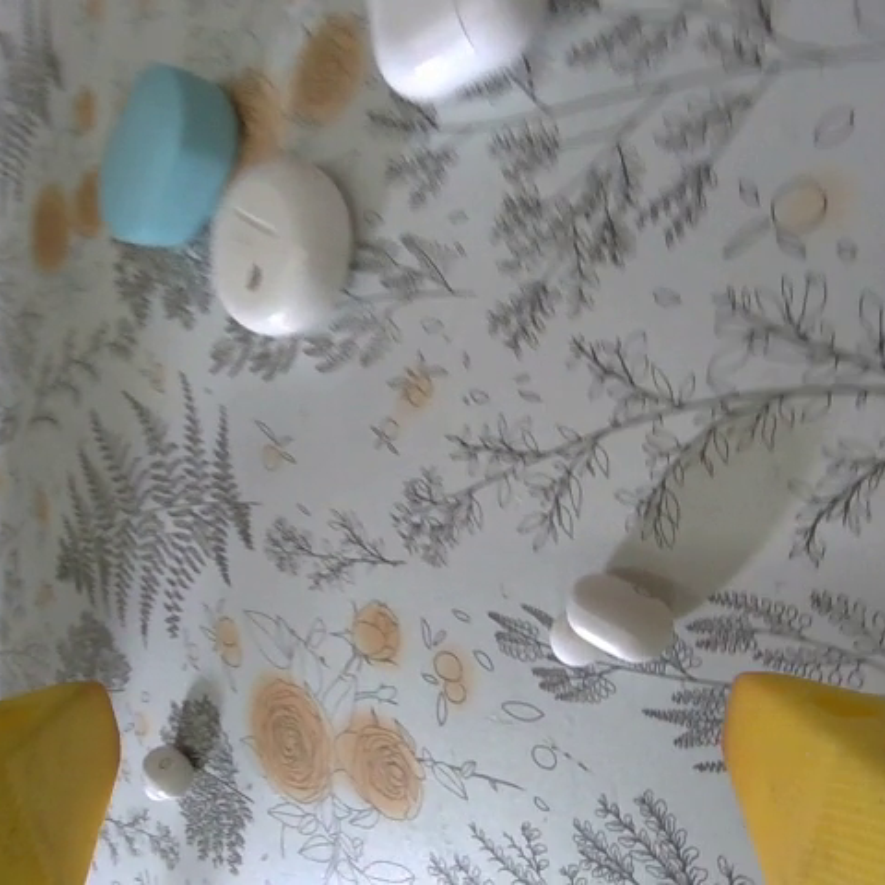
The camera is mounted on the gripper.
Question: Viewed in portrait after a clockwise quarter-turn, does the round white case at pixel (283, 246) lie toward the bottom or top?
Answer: top

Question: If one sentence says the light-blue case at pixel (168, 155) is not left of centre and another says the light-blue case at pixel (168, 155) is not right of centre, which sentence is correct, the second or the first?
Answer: the second

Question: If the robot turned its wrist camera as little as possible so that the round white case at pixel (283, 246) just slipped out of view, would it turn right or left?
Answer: right

